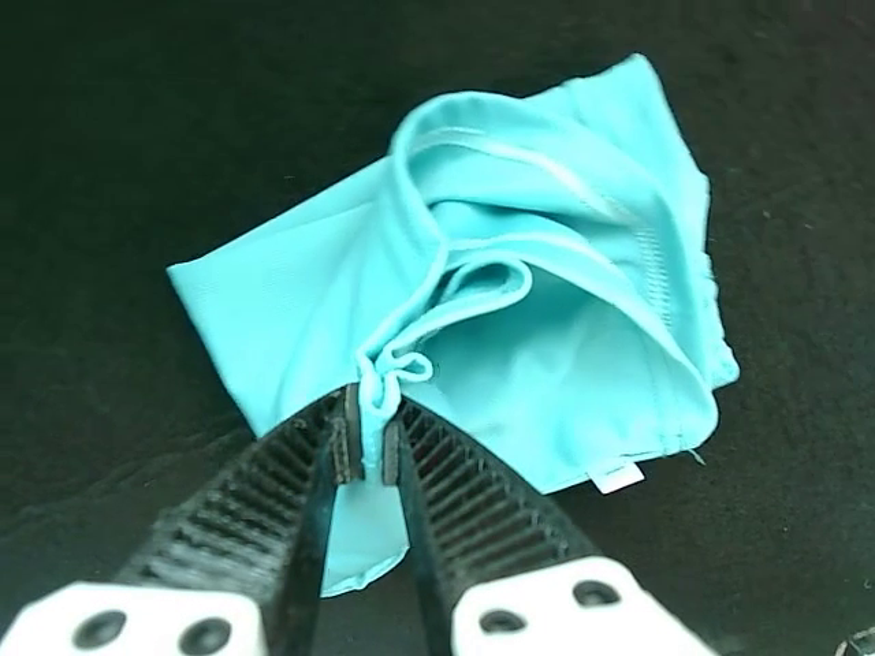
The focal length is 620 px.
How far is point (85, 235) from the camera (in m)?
0.22
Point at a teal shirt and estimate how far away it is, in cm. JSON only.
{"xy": [509, 274], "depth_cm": 16.2}
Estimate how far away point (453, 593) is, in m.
0.08
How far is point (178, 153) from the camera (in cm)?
21.0
